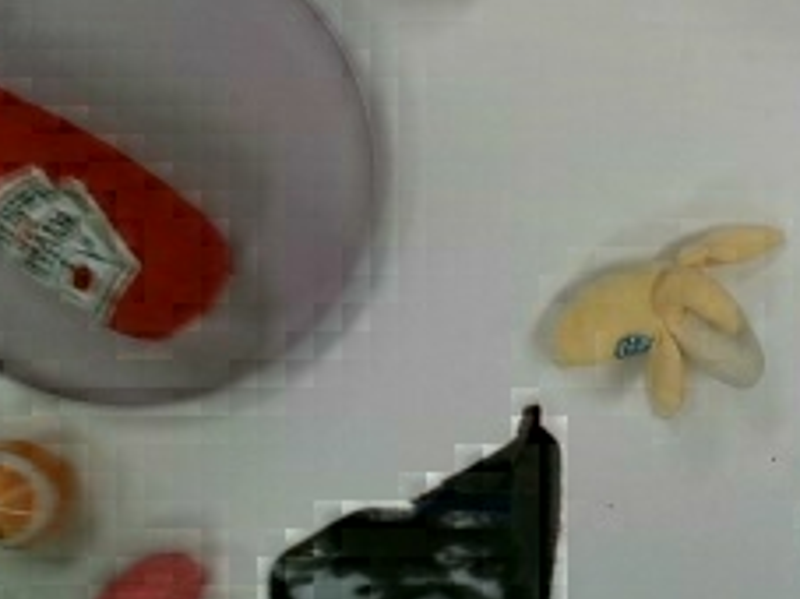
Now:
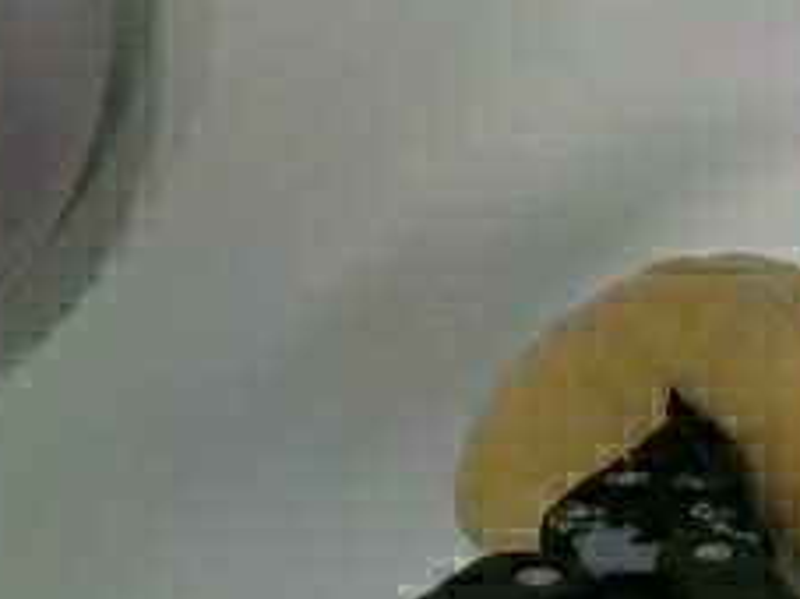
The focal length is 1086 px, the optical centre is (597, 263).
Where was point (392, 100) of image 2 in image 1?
[487, 162]
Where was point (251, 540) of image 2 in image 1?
[439, 380]
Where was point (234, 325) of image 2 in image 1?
[419, 278]
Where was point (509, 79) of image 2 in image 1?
[543, 148]
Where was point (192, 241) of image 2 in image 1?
[394, 239]
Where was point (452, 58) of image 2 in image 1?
[514, 139]
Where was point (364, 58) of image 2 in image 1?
[471, 143]
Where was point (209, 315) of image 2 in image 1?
[406, 274]
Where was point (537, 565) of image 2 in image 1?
on the gripper
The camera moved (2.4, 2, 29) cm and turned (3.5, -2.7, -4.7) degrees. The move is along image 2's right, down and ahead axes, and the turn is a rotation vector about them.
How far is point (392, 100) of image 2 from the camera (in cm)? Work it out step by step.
Same point in image 1: (487, 162)
Lens distortion: small
With the camera's turn undone = (487, 162) rotated by (-3.5, 2.7, 4.7) degrees = (545, 222)
Shift in x = 545 − 392 = 153 px
Pixels from centre = 545 − 597 = -52 px
Depth = (focal length × move right − pixels from centre × move ahead) ÷ shift = (1086 × 2.4 − (-52) × 29) ÷ 153 = (2606.4 − (-1508)) ÷ 153 = 4114.4 ÷ 153 = 26.9 cm
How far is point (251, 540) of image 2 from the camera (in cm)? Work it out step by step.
Same point in image 1: (439, 380)
Lens distortion: small
With the camera's turn undone = (439, 380) rotated by (-3.5, 2.7, 4.7) degrees = (478, 435)
Shift in x = 478 − 251 = 227 px
Pixels from centre = 478 − 597 = -119 px
Depth = (focal length × move right − pixels from centre × move ahead) ÷ shift = (1086 × 2.4 − (-119) × 29) ÷ 227 = (2606.4 − (-3451)) ÷ 227 = 6057.4 ÷ 227 = 26.7 cm
